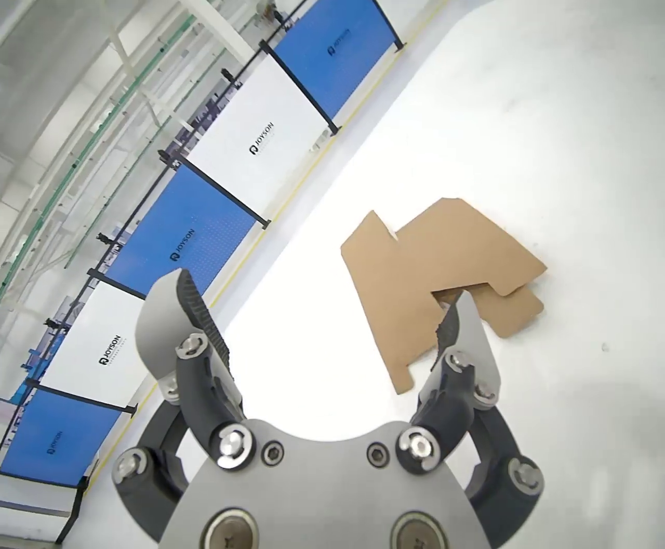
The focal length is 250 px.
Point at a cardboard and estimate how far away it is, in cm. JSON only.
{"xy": [451, 248], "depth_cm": 24.7}
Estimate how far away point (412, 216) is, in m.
0.327
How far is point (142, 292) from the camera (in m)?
2.555
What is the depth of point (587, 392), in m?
0.137
